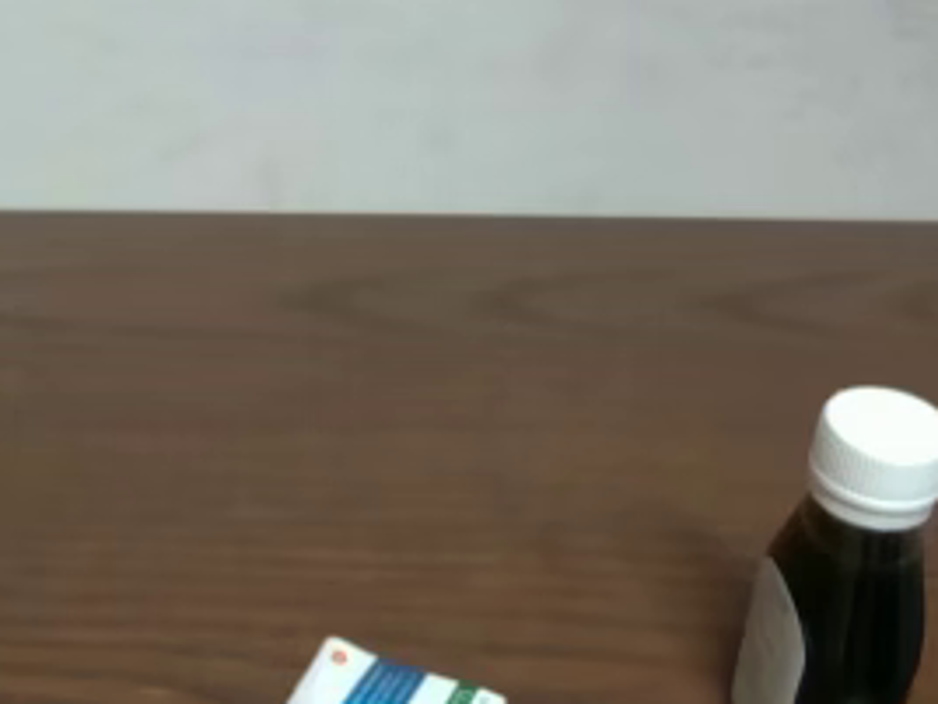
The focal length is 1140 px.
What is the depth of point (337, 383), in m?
0.475
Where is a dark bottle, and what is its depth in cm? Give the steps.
Location: (831, 632)
Edge pixels: (753, 584), (921, 621)
Apparent span = √((921 - 753)² + (621 - 584)²) = 172 px
Actual span ≈ 4.1 cm
Distance = focal length · actual span / apparent span = 1140 · 4.1 / 172 = 27.2 cm
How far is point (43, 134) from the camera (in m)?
0.590
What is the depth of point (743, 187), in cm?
62.6
